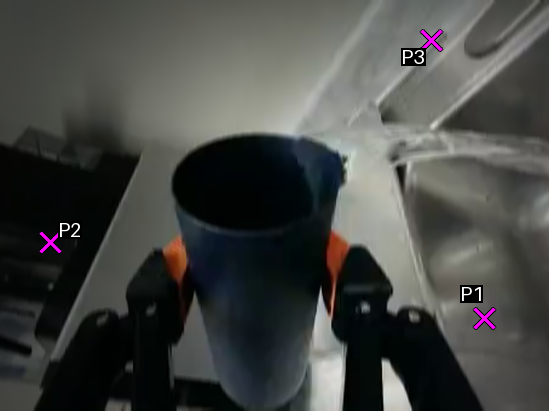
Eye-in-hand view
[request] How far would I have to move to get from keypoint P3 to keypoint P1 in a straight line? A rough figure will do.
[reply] approximately 343 mm
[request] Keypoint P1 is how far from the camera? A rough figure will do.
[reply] approximately 325 mm
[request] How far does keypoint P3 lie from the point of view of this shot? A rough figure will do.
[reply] approximately 383 mm
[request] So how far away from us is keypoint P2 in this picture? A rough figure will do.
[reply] approximately 383 mm
